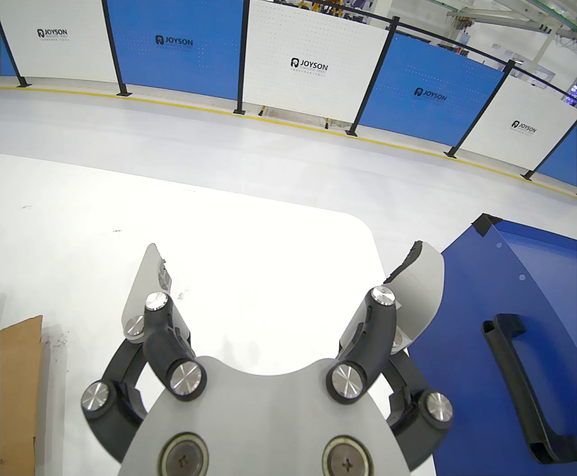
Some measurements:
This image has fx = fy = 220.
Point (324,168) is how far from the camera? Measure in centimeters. about 200.2cm
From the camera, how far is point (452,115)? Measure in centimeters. about 241.1cm
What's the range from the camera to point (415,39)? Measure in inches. about 76.8in
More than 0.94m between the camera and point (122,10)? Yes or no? yes
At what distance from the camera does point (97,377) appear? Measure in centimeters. about 21.0cm
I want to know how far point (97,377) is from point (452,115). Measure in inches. about 142.4in
